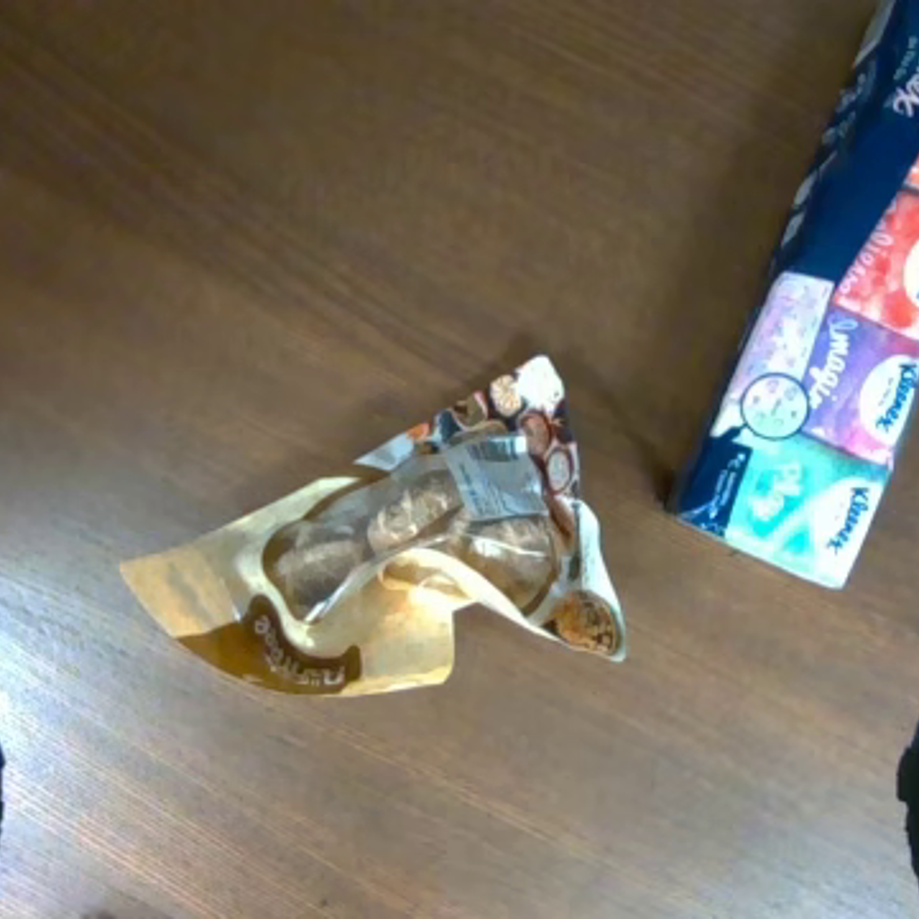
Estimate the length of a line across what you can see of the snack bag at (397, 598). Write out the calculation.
True size ~ 16.2 cm
Opposite edges: (240, 677), (582, 506)
Apparent size = sqrt((582 - 240)**2 + (677 - 506)**2) = 382 px
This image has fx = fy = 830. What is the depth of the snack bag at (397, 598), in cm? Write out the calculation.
Depth = focal length * true size / apparent size = 830 * 16.2 / 382 = 35.2 cm
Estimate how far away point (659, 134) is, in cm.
39.2
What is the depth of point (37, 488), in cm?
41.0
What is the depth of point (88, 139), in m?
0.407
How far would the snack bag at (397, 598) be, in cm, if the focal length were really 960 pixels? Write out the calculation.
Depth = focal length * true size / apparent size = 960 * 16.2 / 382 = 40.7 cm
